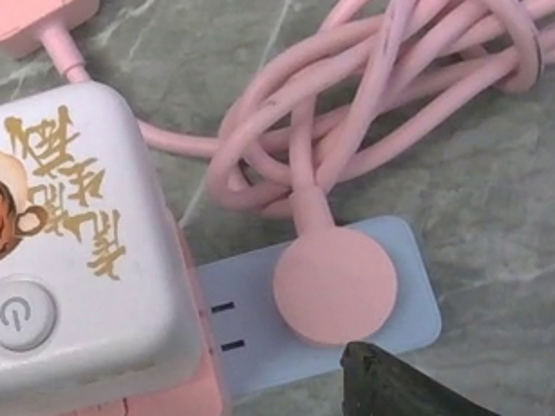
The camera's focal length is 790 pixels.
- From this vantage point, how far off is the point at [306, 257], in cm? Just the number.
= 24.5
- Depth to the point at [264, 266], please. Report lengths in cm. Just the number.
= 26.1
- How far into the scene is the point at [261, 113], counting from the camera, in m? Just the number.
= 0.242
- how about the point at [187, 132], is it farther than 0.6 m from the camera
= No.
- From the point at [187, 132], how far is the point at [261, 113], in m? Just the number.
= 0.056
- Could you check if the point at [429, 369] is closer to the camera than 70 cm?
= Yes.
